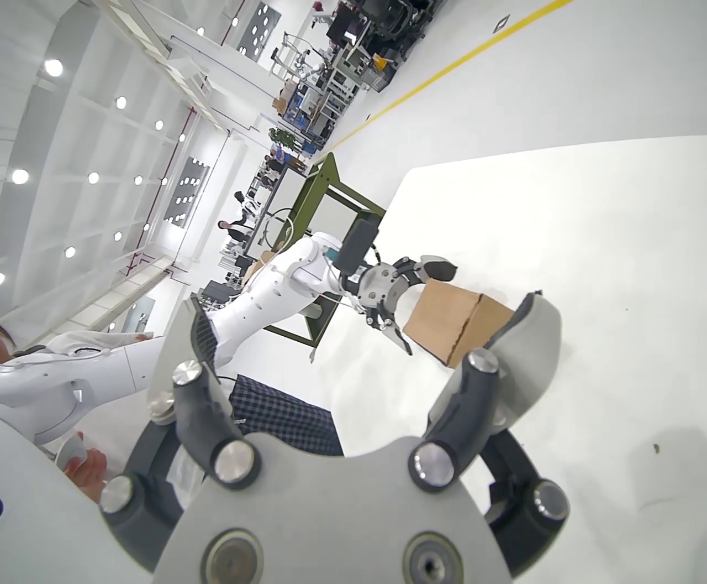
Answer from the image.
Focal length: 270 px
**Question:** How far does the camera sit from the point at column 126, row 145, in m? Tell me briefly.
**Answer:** It's about 4.25 m away.

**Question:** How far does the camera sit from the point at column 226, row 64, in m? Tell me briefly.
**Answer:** It's about 3.73 m away.

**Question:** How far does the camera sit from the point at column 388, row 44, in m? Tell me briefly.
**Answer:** It's about 2.65 m away.

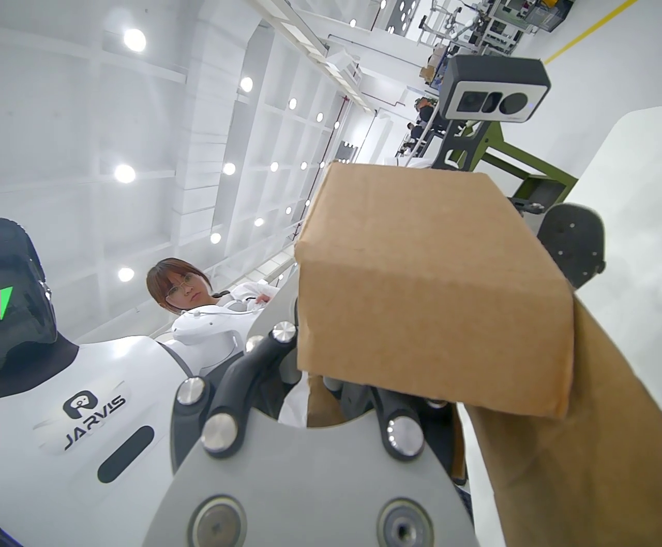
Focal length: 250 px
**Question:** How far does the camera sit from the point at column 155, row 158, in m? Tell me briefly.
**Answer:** It's about 3.42 m away.

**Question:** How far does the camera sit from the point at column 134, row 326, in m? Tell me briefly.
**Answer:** It's about 3.95 m away.

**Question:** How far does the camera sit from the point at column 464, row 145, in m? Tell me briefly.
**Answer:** It's about 0.22 m away.

